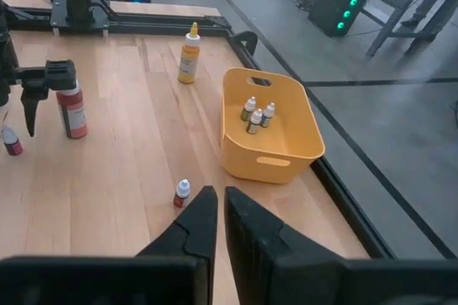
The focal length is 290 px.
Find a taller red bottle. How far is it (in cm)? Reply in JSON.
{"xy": [68, 96], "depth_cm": 39.2}
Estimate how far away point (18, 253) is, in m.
0.32
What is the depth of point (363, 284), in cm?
3.5
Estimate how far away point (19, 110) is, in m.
0.47
